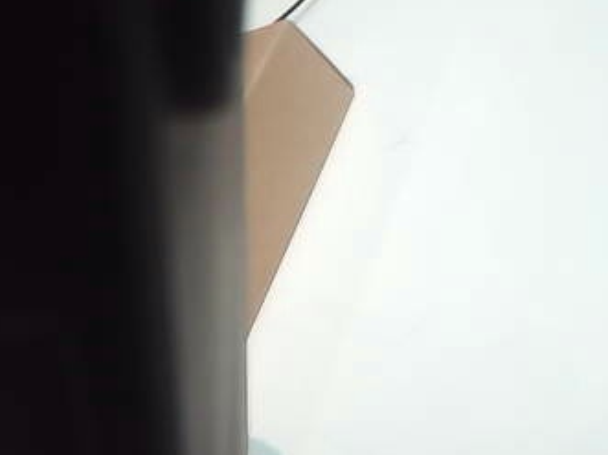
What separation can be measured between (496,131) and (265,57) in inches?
5.29

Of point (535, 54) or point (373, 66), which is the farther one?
point (373, 66)

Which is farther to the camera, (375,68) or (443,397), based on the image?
(375,68)

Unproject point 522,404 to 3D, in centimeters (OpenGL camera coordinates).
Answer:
(8.0, -6.4, -31.3)

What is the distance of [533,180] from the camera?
37.4cm

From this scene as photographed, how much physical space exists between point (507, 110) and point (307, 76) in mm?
123

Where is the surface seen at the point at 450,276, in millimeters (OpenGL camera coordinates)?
(65, -21, -371)

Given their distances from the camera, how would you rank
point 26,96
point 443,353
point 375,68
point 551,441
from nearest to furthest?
1. point 26,96
2. point 551,441
3. point 443,353
4. point 375,68

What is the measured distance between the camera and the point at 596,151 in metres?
0.362

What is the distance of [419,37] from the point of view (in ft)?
1.646

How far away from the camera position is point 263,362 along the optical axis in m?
0.416

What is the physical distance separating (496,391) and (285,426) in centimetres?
10.4

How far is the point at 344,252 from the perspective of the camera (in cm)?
42.7

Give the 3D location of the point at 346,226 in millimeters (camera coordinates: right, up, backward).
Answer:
(22, 1, -438)

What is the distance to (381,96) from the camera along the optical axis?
1.607ft

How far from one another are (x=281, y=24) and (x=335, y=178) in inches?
3.68

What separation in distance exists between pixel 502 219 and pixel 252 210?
0.445 ft

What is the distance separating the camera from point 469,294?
1.177 ft

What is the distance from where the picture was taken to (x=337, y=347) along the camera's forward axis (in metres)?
0.390

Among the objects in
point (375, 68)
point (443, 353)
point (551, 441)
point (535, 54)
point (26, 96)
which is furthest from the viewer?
point (375, 68)

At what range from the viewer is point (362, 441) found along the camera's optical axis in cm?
34.8

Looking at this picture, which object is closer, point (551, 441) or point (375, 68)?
point (551, 441)

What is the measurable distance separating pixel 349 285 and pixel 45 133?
14.34 inches
